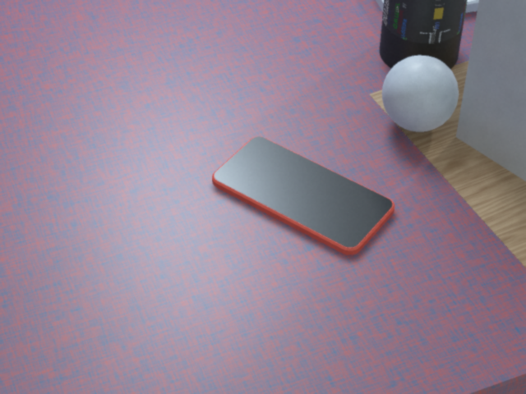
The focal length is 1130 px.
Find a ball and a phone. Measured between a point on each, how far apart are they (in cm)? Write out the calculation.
Ball: pixel (420, 93), depth ≈ 95.8 cm
Phone: pixel (304, 194), depth ≈ 93.7 cm
Difference across the image ≈ 13.1 cm
Depth difference = 95.8 − 93.7 = 2.1 cm
Straight-line distance = √(difference across the image² + depth difference²) = √(13.1² + 2.1²) = 13.3 cm
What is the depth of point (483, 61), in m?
0.927
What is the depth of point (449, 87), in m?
0.965
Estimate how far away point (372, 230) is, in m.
0.910
